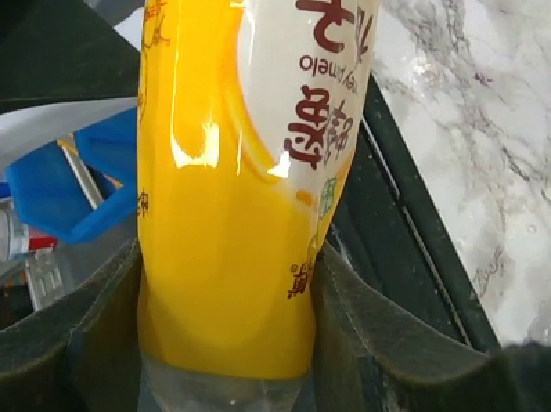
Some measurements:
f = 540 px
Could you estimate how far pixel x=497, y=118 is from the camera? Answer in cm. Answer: Roughly 40.9 cm.
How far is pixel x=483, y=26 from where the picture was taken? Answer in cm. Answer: About 41.1 cm from the camera.
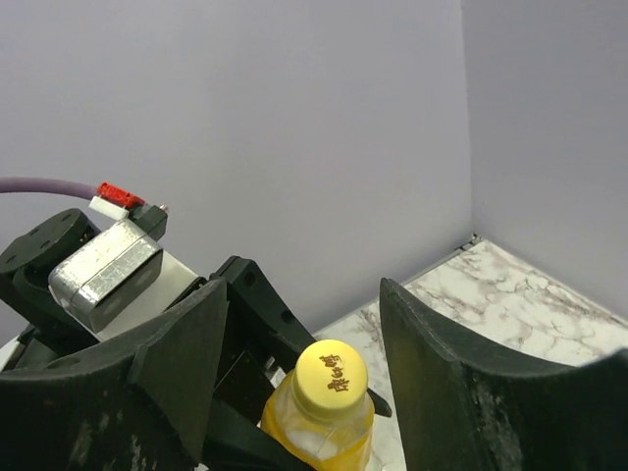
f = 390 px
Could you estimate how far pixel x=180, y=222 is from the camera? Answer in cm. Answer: Roughly 63.2 cm.
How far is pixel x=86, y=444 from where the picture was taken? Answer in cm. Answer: About 6.3 cm from the camera.
